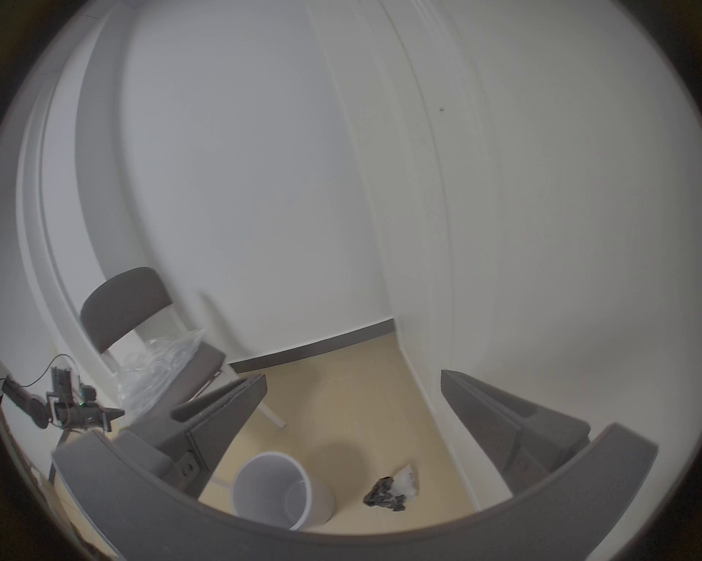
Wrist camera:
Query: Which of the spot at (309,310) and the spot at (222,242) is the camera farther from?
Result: the spot at (309,310)
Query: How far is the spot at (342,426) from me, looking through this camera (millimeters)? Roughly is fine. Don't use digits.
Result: six hundred twelve millimetres
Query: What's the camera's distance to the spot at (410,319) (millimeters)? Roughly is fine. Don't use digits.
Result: four hundred sixty-eight millimetres
